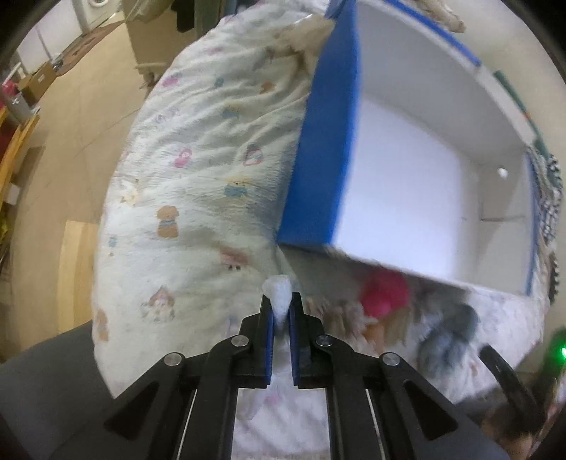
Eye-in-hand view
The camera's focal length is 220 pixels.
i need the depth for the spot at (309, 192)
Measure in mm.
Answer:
around 125 millimetres
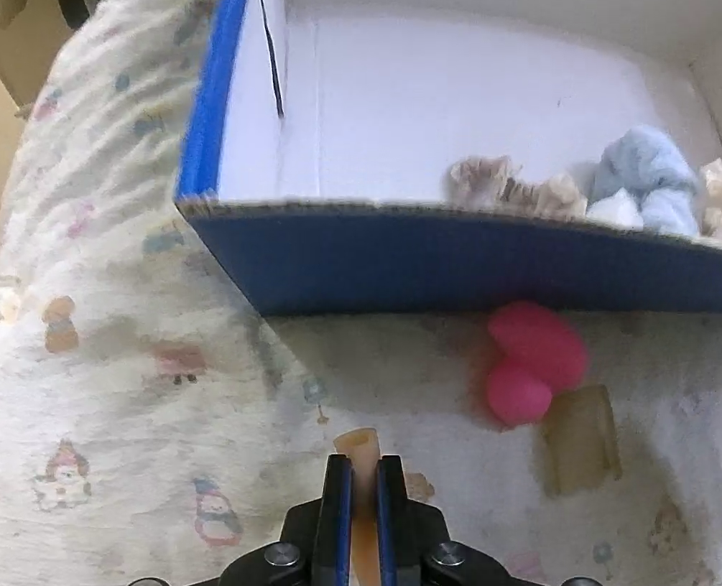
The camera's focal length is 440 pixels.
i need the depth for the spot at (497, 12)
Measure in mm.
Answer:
around 262 millimetres
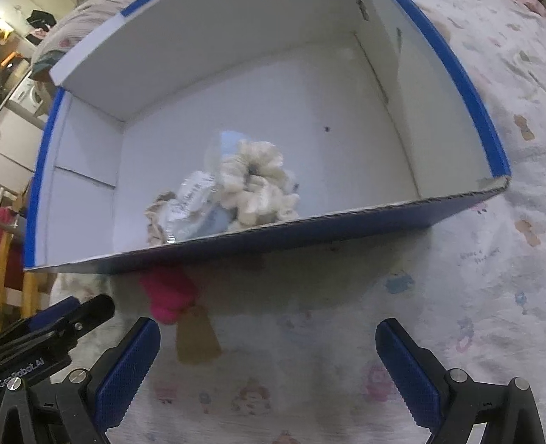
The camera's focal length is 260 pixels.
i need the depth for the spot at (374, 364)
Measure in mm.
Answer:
around 147 millimetres
